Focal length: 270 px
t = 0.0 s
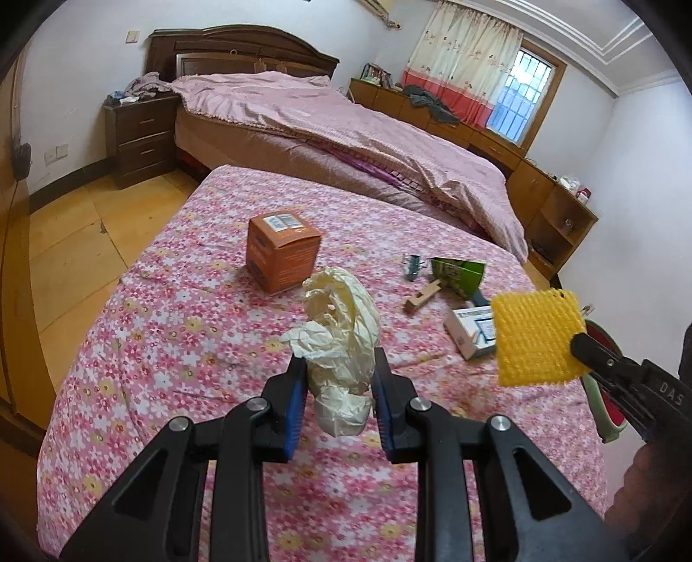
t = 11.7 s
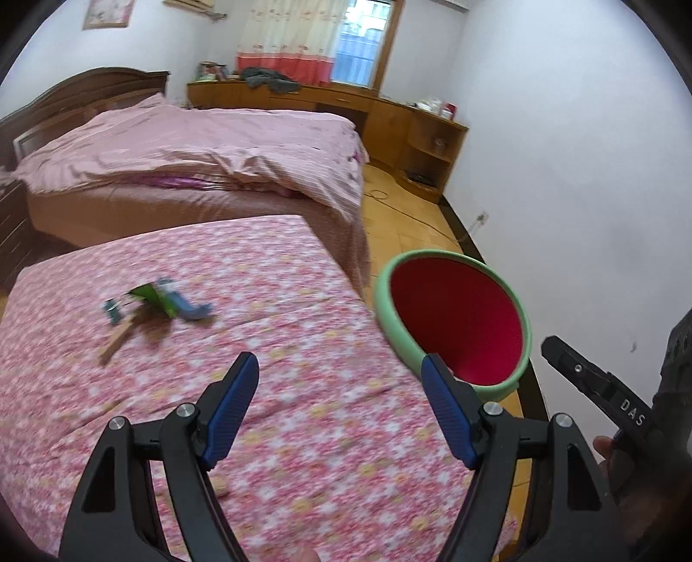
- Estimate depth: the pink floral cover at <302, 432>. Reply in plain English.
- 19.0 centimetres from the camera.
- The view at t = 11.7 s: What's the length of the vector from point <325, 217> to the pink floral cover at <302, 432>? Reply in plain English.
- I get 61.3 centimetres.
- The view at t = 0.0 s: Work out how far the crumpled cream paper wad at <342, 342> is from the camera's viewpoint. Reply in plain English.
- 9.5 centimetres.
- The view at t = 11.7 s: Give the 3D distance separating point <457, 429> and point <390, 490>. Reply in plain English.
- ~14.7 centimetres
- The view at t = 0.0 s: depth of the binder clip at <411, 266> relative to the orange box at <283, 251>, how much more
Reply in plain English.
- That's about 9.2 centimetres.
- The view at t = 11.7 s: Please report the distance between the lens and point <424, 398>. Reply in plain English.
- Depth: 23.4 centimetres.
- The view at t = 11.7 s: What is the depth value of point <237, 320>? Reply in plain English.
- It's 25.8 centimetres away.
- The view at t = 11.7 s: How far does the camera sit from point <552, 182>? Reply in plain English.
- 88.3 centimetres or so.
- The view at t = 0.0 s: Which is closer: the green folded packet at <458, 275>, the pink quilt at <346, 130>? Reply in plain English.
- It's the green folded packet.
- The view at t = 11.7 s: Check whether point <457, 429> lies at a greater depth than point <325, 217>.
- no
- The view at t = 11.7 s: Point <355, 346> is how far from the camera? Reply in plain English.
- Close to 26.6 centimetres.
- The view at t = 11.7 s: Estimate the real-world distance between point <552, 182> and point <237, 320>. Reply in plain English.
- ~136.2 centimetres
